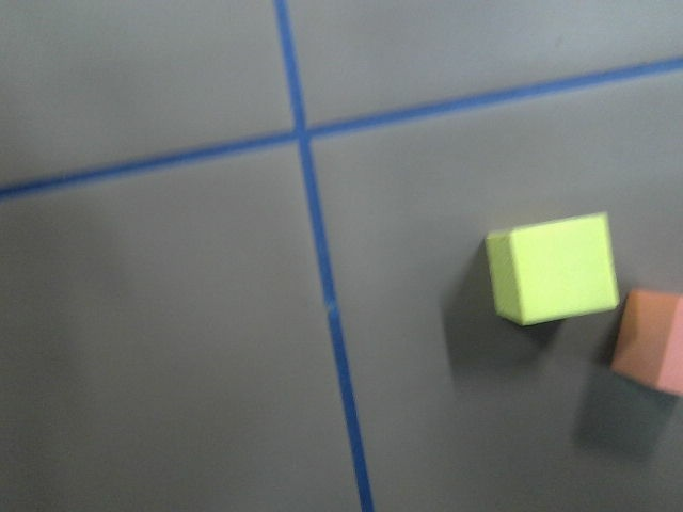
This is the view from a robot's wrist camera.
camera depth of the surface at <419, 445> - 38 cm
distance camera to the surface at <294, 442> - 39 cm
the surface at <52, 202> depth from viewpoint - 39 cm
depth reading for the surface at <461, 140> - 38 cm
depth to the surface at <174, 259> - 39 cm
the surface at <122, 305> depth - 39 cm
